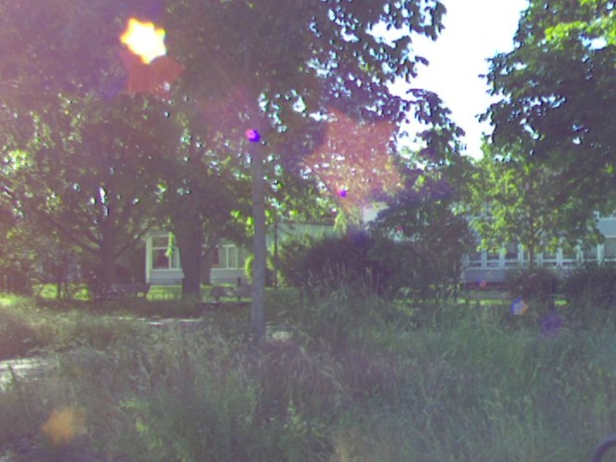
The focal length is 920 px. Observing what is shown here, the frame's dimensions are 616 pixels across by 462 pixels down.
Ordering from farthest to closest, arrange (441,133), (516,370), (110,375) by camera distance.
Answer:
1. (441,133)
2. (110,375)
3. (516,370)

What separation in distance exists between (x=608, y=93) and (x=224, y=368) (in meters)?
9.13

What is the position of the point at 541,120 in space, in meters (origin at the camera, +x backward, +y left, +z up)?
(-17.50, -4.57, 2.10)

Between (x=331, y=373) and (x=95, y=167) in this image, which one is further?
(x=95, y=167)

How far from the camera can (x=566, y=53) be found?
1537 centimetres

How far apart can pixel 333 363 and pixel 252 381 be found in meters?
0.87

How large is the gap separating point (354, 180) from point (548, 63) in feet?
134

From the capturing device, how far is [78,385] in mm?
8972

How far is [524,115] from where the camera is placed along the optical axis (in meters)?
17.1

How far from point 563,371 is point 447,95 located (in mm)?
4662

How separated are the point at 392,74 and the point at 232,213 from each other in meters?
16.0

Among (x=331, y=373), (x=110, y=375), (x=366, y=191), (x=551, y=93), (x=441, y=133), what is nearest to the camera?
(x=331, y=373)

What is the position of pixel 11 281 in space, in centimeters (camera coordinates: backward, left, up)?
(-3570, 1077, -181)

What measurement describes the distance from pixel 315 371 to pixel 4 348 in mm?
8473

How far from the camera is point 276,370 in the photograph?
8.49 metres

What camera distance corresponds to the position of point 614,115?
14.5 meters

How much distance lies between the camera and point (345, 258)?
72.8 ft

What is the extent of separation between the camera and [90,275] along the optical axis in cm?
3154

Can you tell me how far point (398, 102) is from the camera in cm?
1055

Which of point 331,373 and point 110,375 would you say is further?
point 110,375

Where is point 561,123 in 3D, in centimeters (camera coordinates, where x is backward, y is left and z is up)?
(-1531, -434, 179)

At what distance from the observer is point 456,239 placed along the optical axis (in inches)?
778
